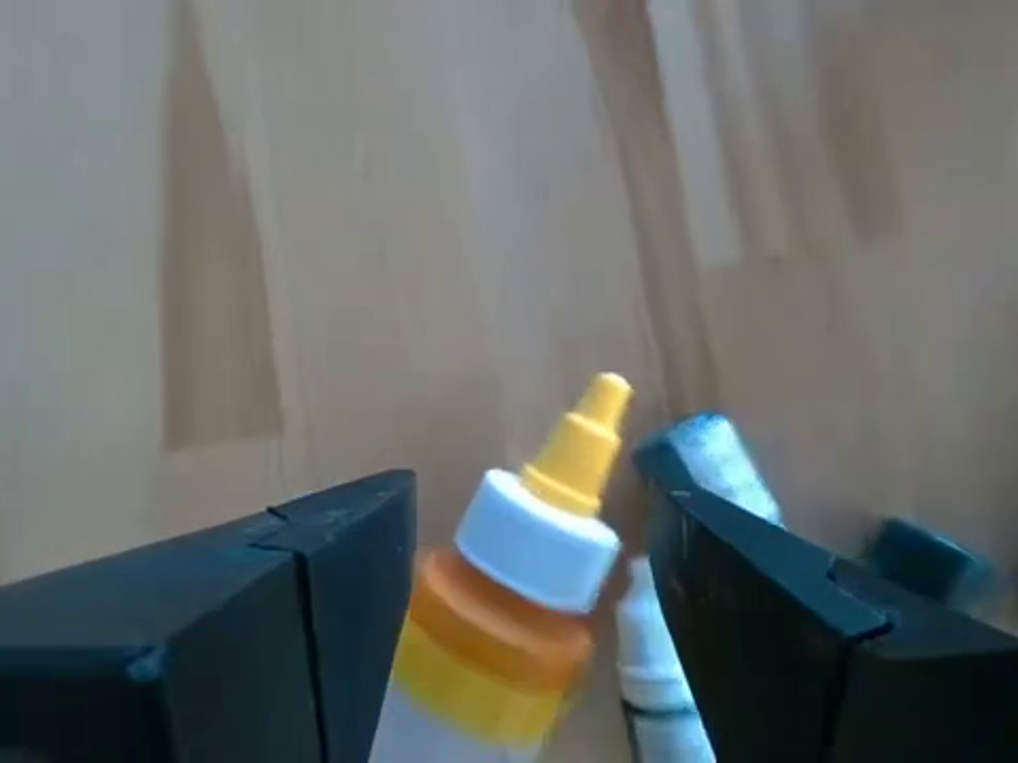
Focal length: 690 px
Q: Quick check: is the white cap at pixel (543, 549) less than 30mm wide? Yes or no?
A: yes
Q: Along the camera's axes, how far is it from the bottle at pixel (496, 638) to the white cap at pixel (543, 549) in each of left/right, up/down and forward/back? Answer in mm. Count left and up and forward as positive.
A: -8, +14, +2
